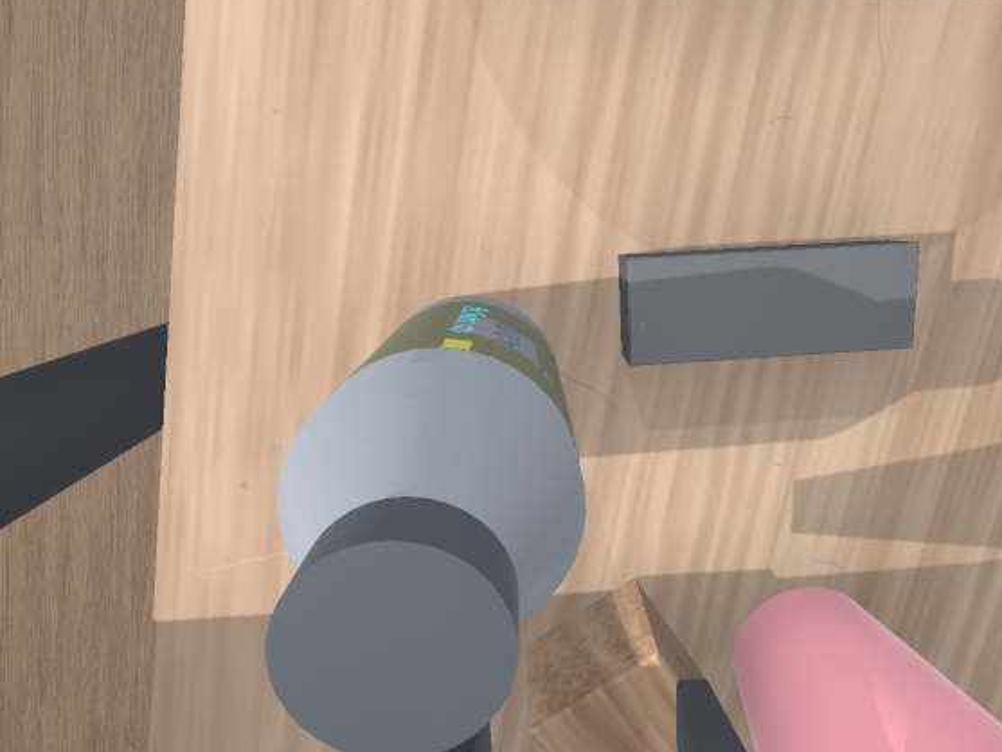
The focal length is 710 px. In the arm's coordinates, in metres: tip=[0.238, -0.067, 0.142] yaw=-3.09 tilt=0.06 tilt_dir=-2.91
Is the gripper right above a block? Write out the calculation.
Block: at (610, 700)
Spot straight below the gripper: (559, 521)
Gap right in the image ≈ 0.010 m
Gap up in the image ≈ -0.035 m
Image right, in the arm's axes = (cos(yaw), sin(yaw)) = (cos(-3.09), sin(-3.09)) = (-0.999, -0.052)
Image up, in the arm's axes = (-sin(yaw), cos(yaw)) = (0.052, -0.999)
Move = gap right · image right + gap up · image up = 0.010 · (-0.999, -0.052) + (-0.035) · (0.052, -0.999) = (-0.012, 0.034) m
Goal = tip + move = (0.238, -0.067) + (-0.012, 0.034) = (0.226, -0.033) m
Length of the move = √((-0.012)² + 0.034²) = 0.036 m
Lined up (within 0.02 m)? 0.036 ≥ 0.02, so no
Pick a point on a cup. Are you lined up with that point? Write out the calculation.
Cup: at (875, 720)
Spot straight below the gripper: (559, 521)
Gap right in the image ≈ 0.072 m
Gap up in the image ≈ -0.024 m
Image right, in the arm's axes = (cos(yaw), sin(yaw)) = (cos(-3.09), sin(-3.09)) = (-0.999, -0.052)
Image up, in the arm's axes = (-sin(yaw), cos(yaw)) = (0.052, -0.999)
Move = gap right · image right + gap up · image up = 0.072 · (-0.999, -0.052) + (-0.024) · (0.052, -0.999) = (-0.073, 0.020) m
Goal = tip + move = (0.238, -0.067) + (-0.073, 0.020) = (0.165, -0.047) m
Length of the move = √((-0.073)² + 0.020²) = 0.076 m
Lined up (within 0.02 m)? 0.076 ≥ 0.02, so no
